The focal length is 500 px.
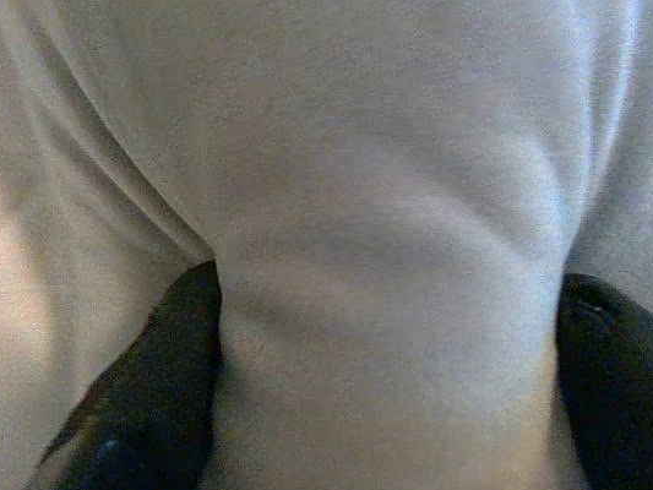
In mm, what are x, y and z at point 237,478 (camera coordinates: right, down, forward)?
(-12, 33, 69)

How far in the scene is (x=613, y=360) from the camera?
7.0 cm

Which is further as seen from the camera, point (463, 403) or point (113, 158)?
point (113, 158)

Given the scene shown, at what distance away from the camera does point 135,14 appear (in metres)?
0.067

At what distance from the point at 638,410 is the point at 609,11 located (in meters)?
0.056

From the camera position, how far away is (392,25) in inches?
2.39

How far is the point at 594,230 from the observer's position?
0.088 m

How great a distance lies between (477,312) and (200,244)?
0.051 m

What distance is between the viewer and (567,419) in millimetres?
76

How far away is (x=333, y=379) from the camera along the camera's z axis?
0.064 metres

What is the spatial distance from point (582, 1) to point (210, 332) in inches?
2.74

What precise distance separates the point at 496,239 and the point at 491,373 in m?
0.018

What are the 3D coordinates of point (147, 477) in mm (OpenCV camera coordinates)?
(-22, 28, 61)

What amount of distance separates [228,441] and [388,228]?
38mm

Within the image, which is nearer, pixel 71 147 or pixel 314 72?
pixel 314 72

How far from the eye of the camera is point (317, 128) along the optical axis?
2.47 inches

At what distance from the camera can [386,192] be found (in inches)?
2.47

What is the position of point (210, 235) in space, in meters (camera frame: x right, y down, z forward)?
(-0.018, -0.001, 0.080)

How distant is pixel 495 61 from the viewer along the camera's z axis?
0.062 metres

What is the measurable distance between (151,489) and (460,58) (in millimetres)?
66
